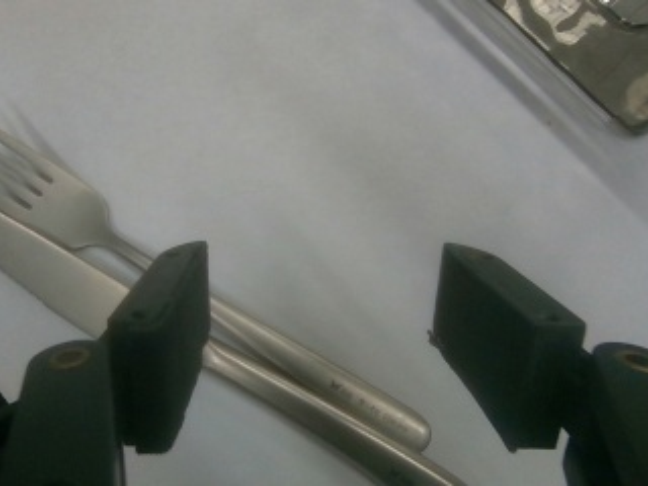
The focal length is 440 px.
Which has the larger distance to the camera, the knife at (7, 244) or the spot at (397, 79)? the spot at (397, 79)
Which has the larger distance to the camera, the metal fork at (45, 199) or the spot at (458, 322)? the metal fork at (45, 199)
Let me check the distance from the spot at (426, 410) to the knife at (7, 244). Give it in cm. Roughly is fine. 16 centimetres
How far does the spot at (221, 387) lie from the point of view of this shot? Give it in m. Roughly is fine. 0.15 metres
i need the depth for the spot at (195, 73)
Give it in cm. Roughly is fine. 17 centimetres
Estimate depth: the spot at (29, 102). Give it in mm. 156 millimetres
